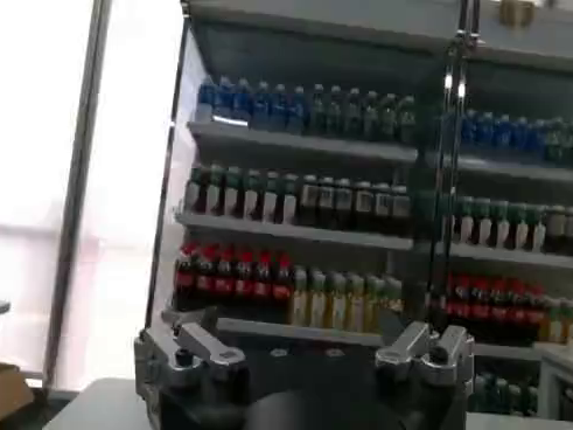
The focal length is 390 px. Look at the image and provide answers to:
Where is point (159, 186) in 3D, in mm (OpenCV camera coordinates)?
(-668, -149, 2000)

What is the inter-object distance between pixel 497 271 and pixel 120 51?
2.193m

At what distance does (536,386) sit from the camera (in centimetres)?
150.2

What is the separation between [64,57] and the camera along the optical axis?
203.4 cm

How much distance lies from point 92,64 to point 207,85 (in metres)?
0.932

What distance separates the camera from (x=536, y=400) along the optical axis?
1.428 m

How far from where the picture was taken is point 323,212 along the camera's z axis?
1.479 m

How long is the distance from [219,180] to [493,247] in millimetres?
1101

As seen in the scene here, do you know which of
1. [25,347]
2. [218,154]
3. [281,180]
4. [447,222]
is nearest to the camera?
[447,222]

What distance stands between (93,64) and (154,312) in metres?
1.450

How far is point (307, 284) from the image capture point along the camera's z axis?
4.779 feet

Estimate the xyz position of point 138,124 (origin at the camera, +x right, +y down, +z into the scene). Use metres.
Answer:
(-0.785, -0.477, 2.016)

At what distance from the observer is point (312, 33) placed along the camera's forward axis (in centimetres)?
138.1

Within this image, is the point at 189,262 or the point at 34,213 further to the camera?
the point at 34,213

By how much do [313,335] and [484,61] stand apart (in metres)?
1.181

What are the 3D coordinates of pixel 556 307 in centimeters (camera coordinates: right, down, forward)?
(103.5, 35.7, 149.0)

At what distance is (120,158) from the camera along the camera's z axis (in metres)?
2.002

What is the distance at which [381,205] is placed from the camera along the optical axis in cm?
149.2

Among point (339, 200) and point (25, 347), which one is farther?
point (25, 347)

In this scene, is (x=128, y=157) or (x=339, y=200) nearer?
(x=339, y=200)

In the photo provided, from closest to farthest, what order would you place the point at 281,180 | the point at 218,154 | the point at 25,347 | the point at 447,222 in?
the point at 447,222
the point at 281,180
the point at 218,154
the point at 25,347

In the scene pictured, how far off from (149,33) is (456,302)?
1.987m

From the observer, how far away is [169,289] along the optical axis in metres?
1.404
